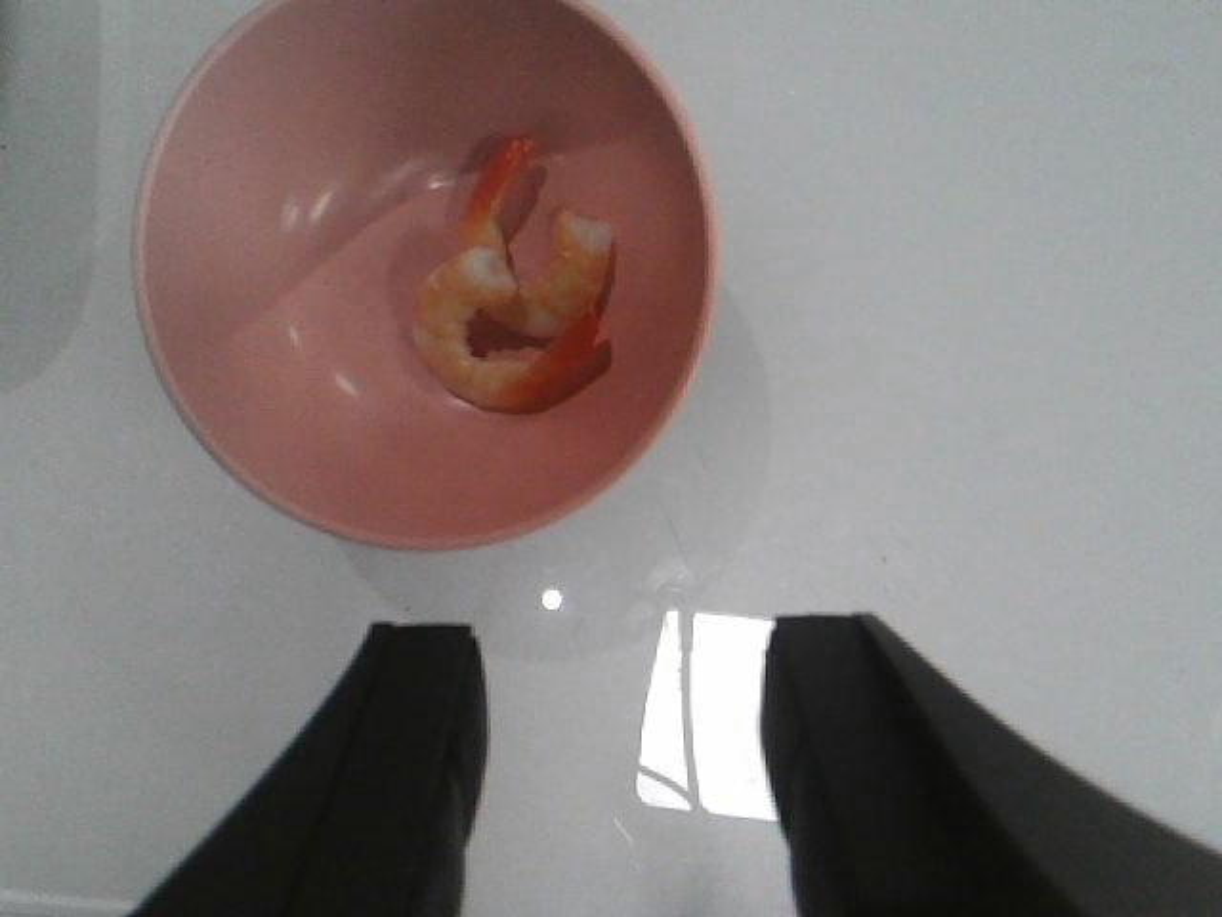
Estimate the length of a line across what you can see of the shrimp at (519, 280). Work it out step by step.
Real size ≈ 4.1 cm
Edges: (462, 251), (598, 321)
Size in the image = √((598 - 462)² + (321 - 251)²) = 153 px
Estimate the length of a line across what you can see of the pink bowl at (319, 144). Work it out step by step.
Real size ≈ 13.2 cm
Edges: (136, 274), (713, 274)
Size in the image = 713 - 136 = 577 px
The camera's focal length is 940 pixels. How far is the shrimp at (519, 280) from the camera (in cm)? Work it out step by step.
Distance = focal length · real size / size in the image = 940 · 4.1 / 153 = 25.2 cm
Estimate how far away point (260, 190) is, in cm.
24.1
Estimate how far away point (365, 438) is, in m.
0.253
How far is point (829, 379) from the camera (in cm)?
27.4
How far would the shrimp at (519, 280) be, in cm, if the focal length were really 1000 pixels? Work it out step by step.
Distance = focal length · real size / size in the image = 1000 · 4.1 / 153 = 26.8 cm
